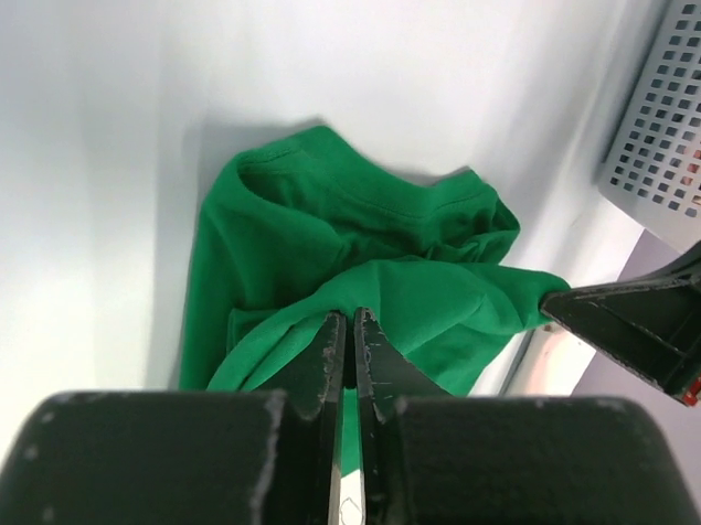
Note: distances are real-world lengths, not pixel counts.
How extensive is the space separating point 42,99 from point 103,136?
0.018 metres

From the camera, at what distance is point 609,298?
0.253 metres

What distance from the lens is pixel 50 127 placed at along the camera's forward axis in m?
0.131

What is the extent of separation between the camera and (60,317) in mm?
159

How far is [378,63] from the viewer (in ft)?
0.635

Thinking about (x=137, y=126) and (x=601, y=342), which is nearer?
(x=137, y=126)

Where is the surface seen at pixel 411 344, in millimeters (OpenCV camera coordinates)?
(27, 37, 194)

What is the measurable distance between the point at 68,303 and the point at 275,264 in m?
0.081

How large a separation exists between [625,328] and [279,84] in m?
0.231

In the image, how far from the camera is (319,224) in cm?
19.5

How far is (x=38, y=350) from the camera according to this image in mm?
159

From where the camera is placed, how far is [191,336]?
0.196m

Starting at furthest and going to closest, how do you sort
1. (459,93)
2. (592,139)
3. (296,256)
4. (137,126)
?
(592,139), (459,93), (296,256), (137,126)

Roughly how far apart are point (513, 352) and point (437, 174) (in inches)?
11.92

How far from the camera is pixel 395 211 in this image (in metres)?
0.229

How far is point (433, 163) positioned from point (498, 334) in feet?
0.367

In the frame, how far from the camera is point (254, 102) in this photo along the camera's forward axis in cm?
16.7

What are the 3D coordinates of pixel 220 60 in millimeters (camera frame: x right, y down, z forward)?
(-46, -71, 152)

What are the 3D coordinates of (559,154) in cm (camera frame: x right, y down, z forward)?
(16.3, -8.4, 33.4)

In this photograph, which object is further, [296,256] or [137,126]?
[296,256]

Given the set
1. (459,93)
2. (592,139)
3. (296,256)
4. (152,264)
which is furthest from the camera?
(592,139)

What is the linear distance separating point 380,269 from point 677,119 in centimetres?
28.9
